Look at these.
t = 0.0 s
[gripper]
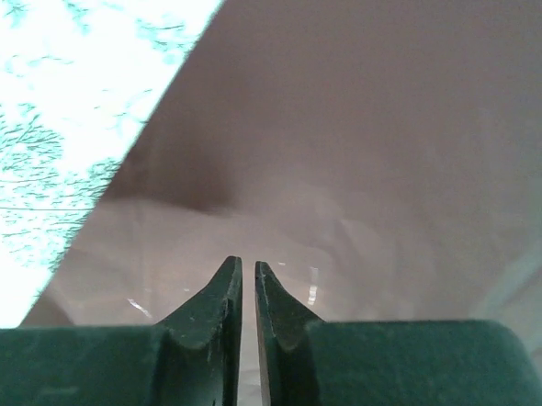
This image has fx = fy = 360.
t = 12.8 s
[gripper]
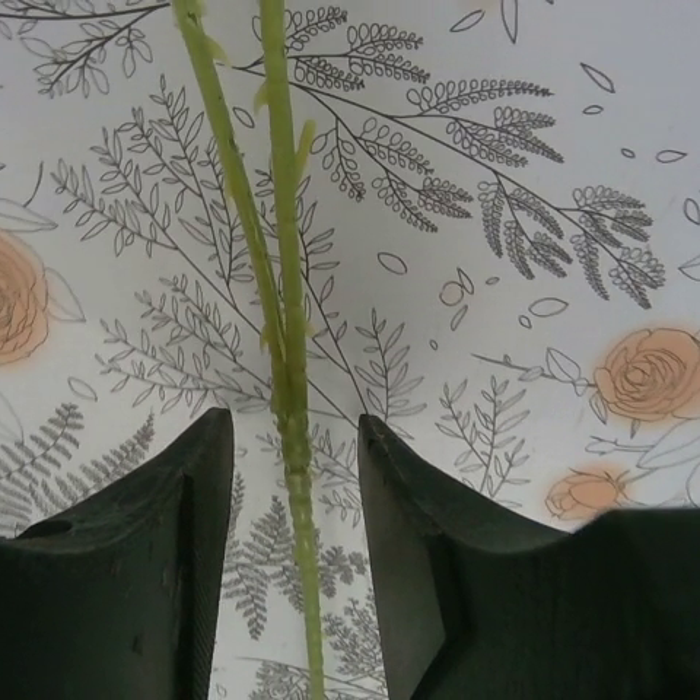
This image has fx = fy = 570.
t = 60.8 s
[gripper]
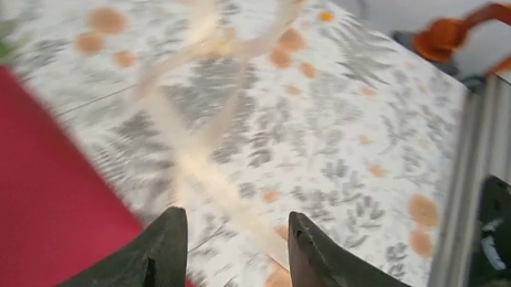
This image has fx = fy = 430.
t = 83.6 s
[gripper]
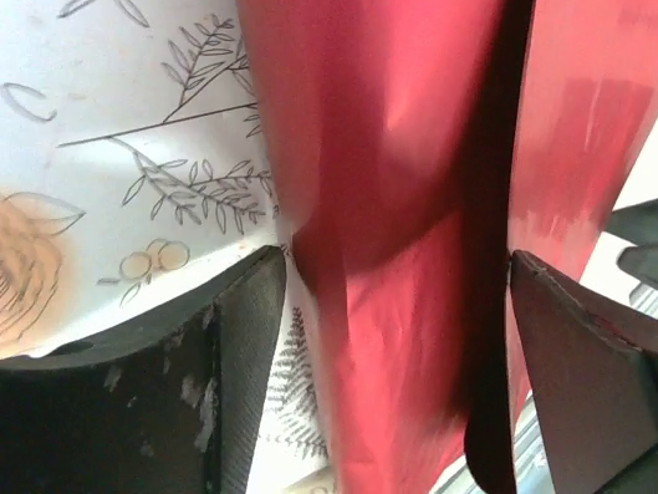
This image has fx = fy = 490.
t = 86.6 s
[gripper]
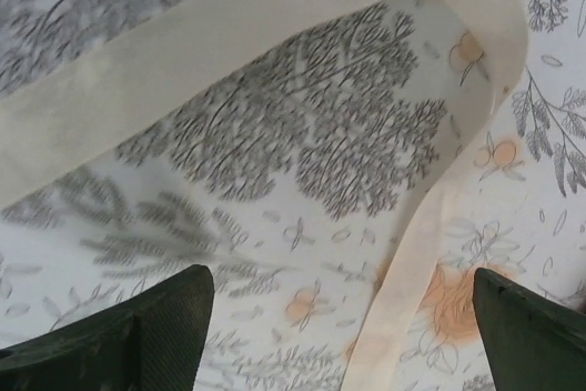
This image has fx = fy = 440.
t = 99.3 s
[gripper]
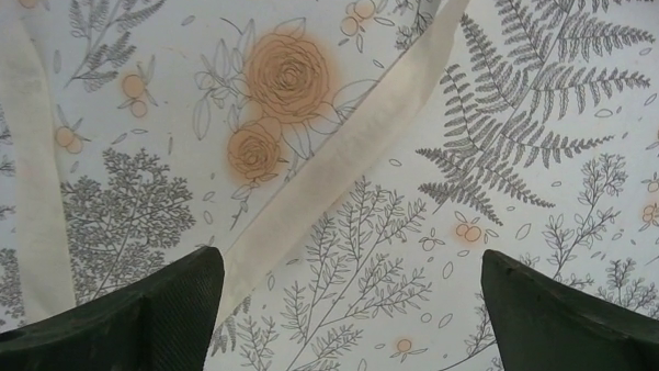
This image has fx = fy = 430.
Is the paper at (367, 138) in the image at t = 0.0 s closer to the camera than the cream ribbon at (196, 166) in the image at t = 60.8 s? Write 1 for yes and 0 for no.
1
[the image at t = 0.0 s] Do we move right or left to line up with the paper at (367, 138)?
right
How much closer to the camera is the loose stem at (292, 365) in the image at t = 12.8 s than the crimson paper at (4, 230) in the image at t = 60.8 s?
14.1 cm
